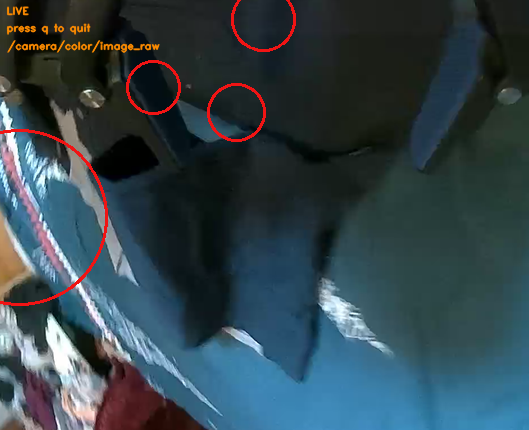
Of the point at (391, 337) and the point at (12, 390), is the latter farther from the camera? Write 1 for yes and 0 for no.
1
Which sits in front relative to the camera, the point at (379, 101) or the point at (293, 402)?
the point at (379, 101)
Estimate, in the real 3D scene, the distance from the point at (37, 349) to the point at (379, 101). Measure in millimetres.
1907 mm
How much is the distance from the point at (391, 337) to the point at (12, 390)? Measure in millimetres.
2324 mm
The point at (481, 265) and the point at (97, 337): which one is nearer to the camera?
the point at (481, 265)
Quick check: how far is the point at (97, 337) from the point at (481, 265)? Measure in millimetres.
1791 mm
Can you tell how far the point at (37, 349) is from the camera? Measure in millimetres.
1419 mm
